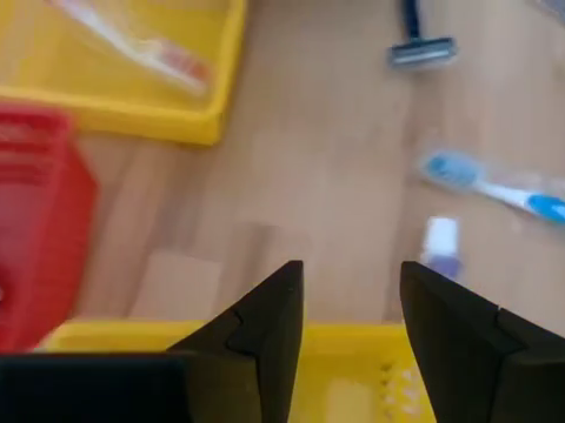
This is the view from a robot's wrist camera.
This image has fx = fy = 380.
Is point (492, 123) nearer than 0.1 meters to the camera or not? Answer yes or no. no
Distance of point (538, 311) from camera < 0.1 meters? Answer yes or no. no
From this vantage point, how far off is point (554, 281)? 0.206 meters
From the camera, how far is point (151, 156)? 0.234 meters
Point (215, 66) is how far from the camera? 0.245 meters
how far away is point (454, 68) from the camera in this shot 0.245 meters
